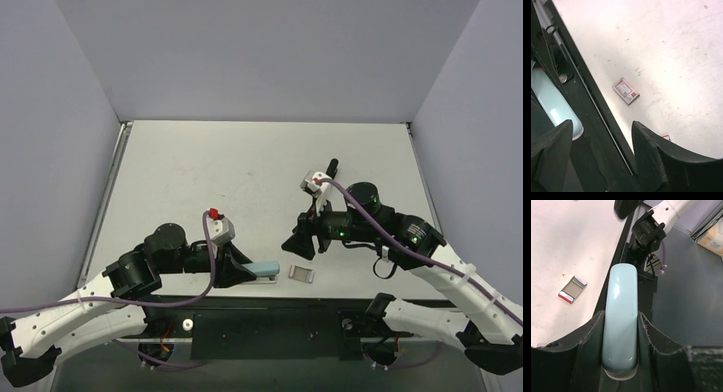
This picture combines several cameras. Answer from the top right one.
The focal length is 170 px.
[request] I'd like the distance from the camera to the stapler @ (552,104).
Options: 13.9 cm | 9.5 cm | 20.4 cm | 6.5 cm
[reply] 20.4 cm
[request] Is the tool tip left of the stapler @ (552,104)?
Options: Yes | No
[reply] No
